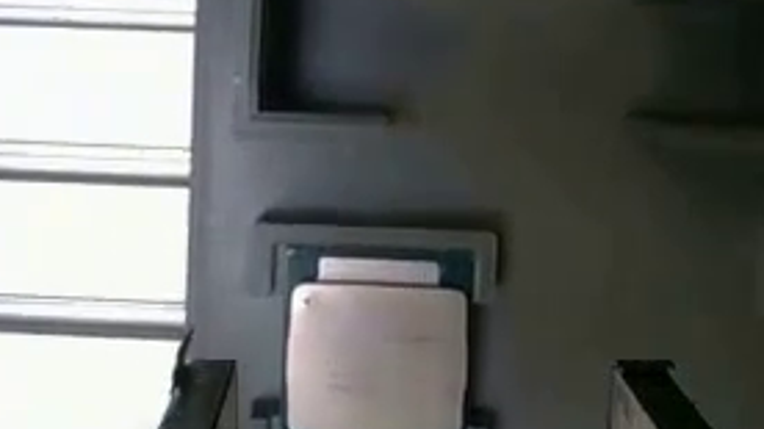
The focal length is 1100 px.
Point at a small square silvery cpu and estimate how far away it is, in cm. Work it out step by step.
Location: (377, 352)
Edge pixels: (285, 369), (465, 376)
Size in the image = √((465 − 285)² + (376 − 369)²) = 180 px
True size ≈ 4.2 cm
Depth = focal length × true size ÷ size in the image = 1100 × 4.2 ÷ 180 = 25.7 cm
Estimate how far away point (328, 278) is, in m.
0.26
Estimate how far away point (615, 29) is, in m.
0.27
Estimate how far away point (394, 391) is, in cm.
25.8
